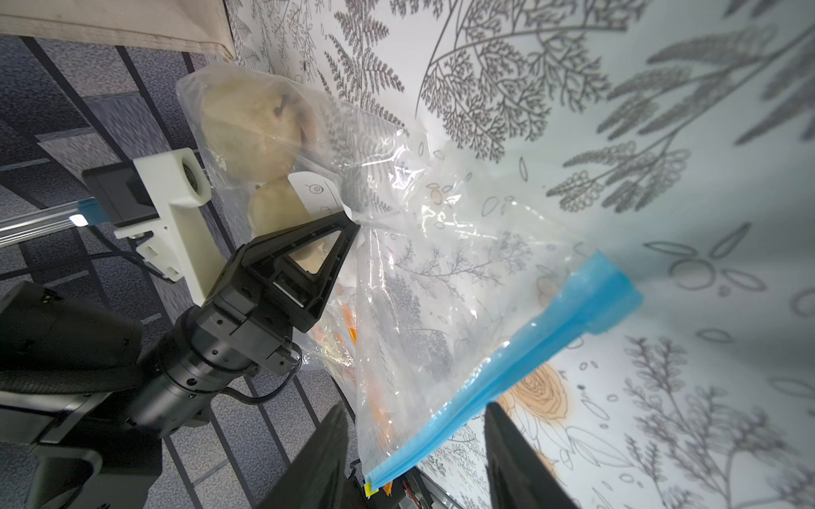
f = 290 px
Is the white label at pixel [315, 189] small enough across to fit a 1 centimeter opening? No.
